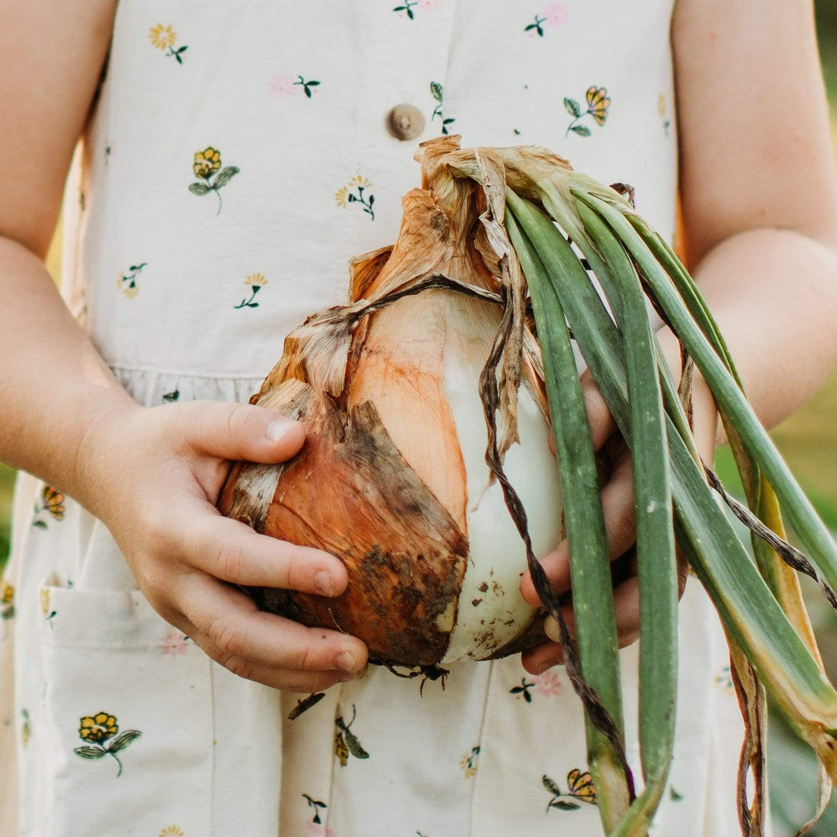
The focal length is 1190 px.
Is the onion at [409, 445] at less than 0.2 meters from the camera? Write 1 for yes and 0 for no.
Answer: 0
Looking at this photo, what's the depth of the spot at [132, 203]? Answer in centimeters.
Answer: 51.2 centimeters.
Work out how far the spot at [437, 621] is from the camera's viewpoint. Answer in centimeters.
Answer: 39.9 centimeters.
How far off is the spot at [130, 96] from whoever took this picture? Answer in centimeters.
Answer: 50.8 centimeters.
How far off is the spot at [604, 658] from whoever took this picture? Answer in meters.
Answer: 0.351 meters.
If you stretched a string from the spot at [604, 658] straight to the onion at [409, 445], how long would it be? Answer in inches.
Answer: 3.8 inches.
